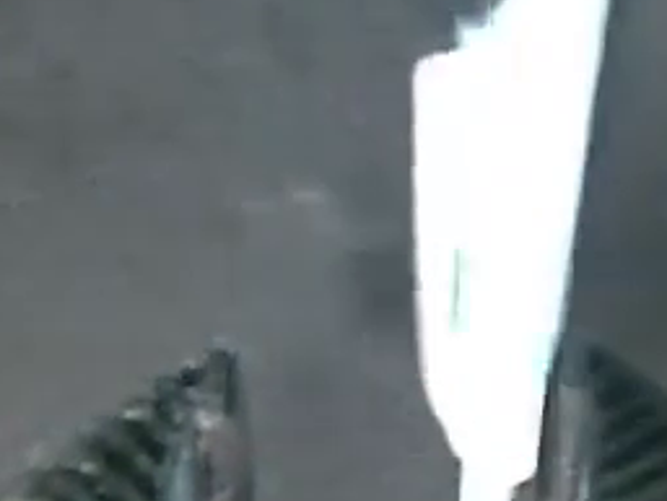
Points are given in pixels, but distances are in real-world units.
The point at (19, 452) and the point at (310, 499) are 3.9 cm apart.
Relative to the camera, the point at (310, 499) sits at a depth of 15.5 cm.
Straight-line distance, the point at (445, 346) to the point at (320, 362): 1.6 cm.
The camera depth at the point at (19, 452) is 15.6 cm.
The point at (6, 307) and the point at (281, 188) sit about 3.9 cm from each other.
